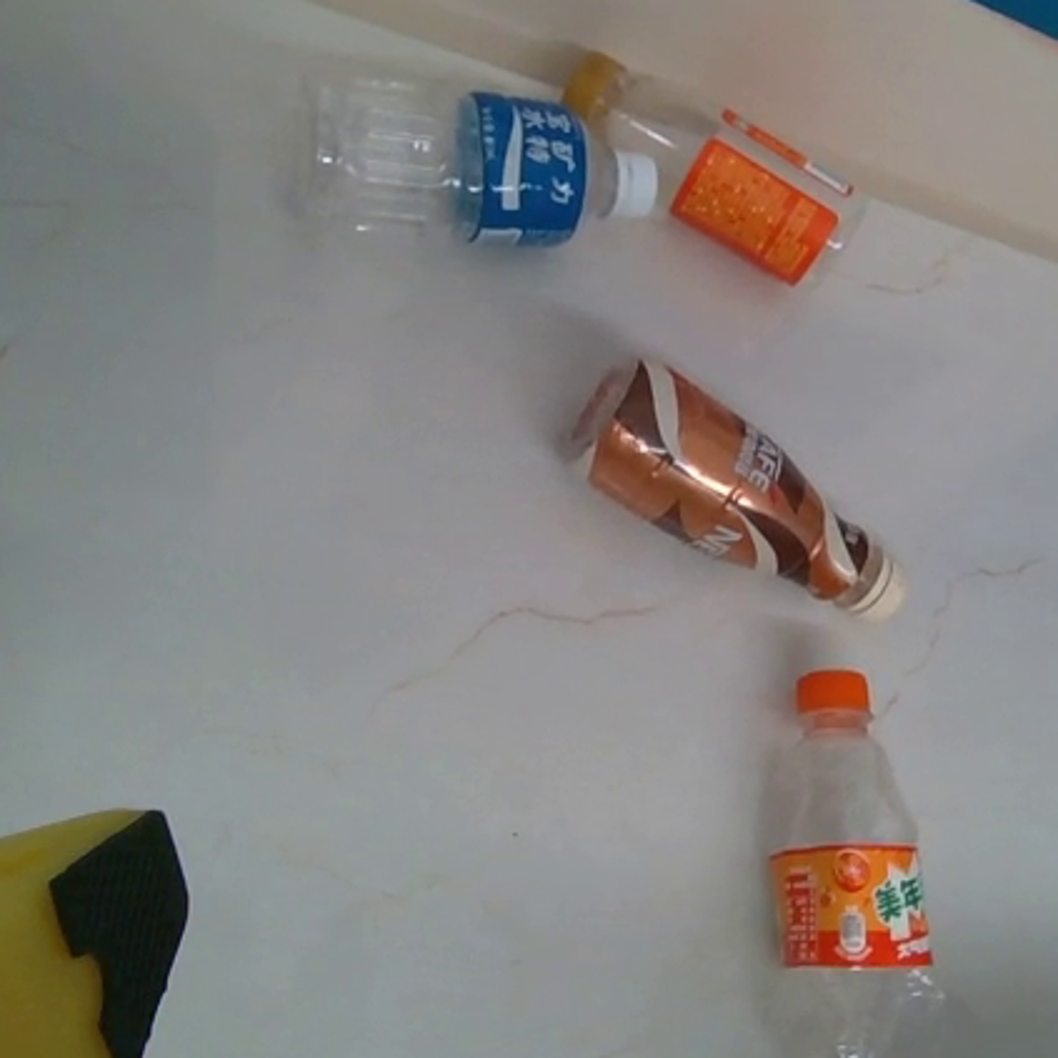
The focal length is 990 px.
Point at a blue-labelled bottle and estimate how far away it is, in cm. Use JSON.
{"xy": [416, 153], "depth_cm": 40.8}
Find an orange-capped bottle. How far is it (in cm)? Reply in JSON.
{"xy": [734, 181], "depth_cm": 47.3}
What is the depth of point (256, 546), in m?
0.371
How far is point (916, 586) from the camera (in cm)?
48.7
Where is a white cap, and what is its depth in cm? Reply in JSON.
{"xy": [634, 168], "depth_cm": 45.9}
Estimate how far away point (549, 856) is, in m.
0.370
